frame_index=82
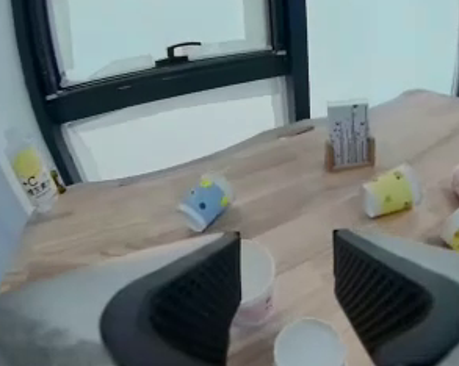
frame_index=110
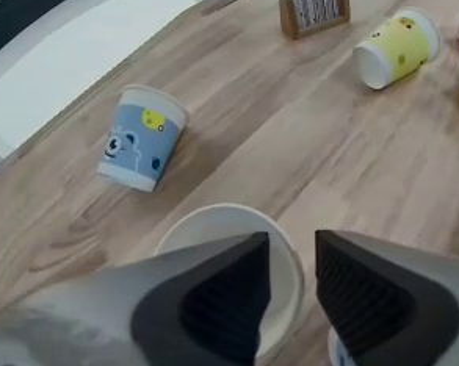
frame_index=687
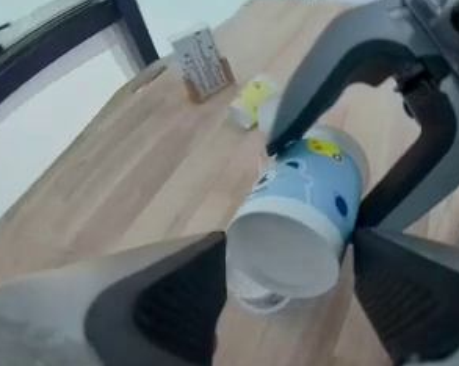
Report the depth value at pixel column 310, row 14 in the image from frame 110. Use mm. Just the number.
256
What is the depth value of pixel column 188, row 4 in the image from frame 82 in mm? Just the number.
676
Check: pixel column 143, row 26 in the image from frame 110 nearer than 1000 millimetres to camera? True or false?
True
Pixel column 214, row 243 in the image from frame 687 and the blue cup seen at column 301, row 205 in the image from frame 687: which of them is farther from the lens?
blue cup seen at column 301, row 205 in the image from frame 687
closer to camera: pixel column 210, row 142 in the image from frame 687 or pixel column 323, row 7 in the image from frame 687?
pixel column 210, row 142 in the image from frame 687
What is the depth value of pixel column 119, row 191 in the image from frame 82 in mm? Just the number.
545
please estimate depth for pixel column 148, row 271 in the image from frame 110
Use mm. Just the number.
83
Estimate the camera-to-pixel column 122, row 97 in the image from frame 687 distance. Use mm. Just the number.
567
